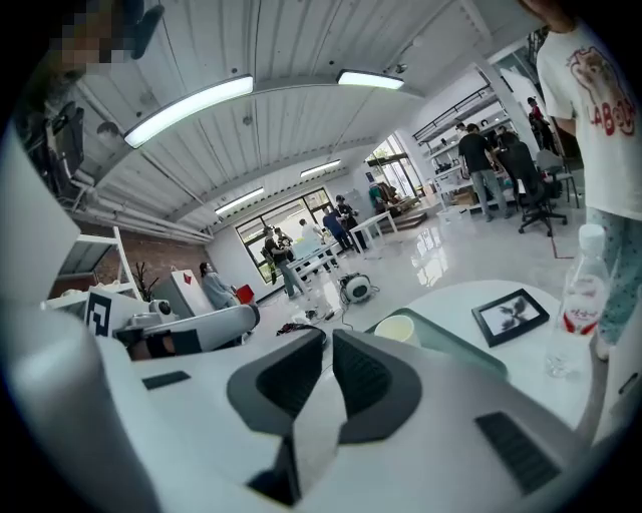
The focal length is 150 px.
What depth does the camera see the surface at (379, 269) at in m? 2.5 m
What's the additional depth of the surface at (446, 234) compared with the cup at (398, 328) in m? 2.0 m
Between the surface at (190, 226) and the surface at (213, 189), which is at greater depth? the surface at (190, 226)
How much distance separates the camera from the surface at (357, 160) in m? 4.6 m
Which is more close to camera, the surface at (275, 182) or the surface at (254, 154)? the surface at (254, 154)
